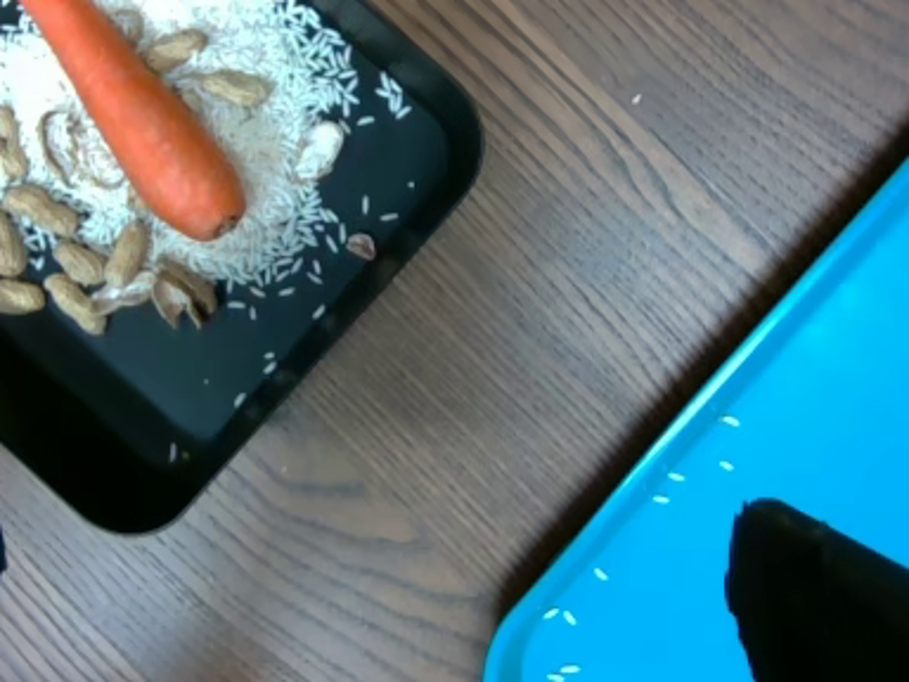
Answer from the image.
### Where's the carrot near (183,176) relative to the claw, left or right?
Left, no doubt.

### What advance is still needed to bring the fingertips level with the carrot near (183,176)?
6.0 in.

